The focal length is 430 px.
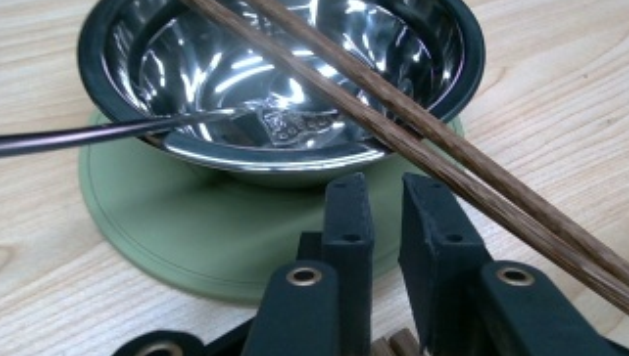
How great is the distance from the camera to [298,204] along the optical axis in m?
0.160

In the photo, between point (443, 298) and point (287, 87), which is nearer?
point (443, 298)

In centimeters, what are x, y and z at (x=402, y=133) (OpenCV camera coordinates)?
(2.1, -1.0, 9.8)

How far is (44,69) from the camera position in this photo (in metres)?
0.215

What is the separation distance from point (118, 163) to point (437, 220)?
0.455 feet

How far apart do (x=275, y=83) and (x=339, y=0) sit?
0.050 meters

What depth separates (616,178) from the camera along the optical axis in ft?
0.575

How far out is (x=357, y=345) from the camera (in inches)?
2.91

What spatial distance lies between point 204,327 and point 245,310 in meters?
0.014

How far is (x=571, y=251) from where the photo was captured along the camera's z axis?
0.080 meters

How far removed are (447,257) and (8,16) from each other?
27.5 cm

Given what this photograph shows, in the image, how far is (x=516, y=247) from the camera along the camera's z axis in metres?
0.154

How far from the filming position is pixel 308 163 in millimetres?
102

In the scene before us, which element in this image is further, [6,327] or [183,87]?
[183,87]

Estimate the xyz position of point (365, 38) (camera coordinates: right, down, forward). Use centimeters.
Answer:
(2.3, -6.3, 19.2)

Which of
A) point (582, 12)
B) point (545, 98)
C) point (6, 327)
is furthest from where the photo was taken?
point (582, 12)

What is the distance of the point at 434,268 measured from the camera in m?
0.070

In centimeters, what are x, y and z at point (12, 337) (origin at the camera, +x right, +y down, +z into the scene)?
(-9.2, 4.9, 13.4)

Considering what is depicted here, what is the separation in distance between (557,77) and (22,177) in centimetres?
25.3

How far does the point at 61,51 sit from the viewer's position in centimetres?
22.4

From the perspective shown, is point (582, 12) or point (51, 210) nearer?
point (51, 210)

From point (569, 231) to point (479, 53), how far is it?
81 mm

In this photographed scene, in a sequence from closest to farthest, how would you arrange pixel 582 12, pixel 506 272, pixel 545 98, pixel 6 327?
pixel 506 272 < pixel 6 327 < pixel 545 98 < pixel 582 12
